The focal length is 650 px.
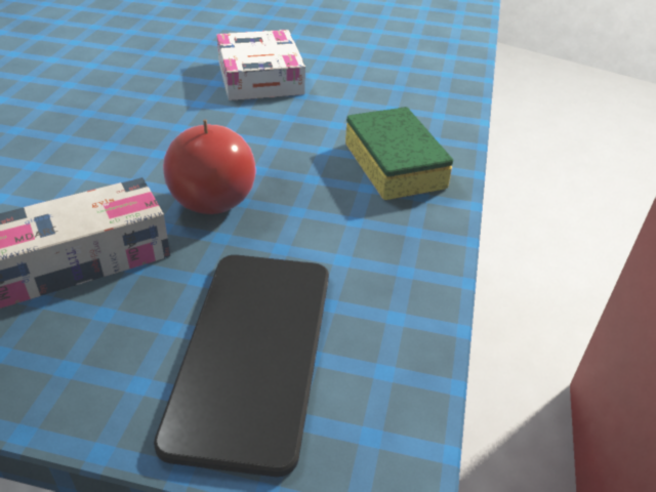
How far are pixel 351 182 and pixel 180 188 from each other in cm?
14.0

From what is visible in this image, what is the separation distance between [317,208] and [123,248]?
0.147 metres

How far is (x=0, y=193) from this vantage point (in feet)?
1.618

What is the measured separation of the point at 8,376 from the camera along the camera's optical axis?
1.199 feet

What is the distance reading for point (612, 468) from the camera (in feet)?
3.482

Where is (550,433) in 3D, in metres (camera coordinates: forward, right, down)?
(1.334, 0.460, 0.386)

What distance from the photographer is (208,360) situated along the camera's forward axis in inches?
14.52

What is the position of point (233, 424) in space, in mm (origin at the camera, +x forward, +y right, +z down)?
(337, -50, 93)

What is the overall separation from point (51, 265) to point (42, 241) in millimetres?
17

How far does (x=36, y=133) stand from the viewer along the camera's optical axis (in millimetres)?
559

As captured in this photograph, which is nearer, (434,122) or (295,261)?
(295,261)

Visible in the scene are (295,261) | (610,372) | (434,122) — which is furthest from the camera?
(610,372)

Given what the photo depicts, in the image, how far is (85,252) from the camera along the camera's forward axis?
409 millimetres

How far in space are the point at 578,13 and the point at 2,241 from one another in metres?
2.657

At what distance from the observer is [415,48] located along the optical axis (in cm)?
71.8

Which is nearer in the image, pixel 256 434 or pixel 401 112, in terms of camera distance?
pixel 256 434

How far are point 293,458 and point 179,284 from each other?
0.502 feet

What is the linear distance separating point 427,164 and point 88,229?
24.8cm

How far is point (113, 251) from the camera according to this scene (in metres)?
0.419

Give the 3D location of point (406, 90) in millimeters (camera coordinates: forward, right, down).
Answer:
(642, 78, -154)

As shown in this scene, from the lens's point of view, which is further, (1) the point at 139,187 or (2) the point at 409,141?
(2) the point at 409,141

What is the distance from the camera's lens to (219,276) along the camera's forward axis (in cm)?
42.1

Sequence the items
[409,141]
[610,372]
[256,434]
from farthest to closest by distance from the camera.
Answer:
[610,372]
[409,141]
[256,434]
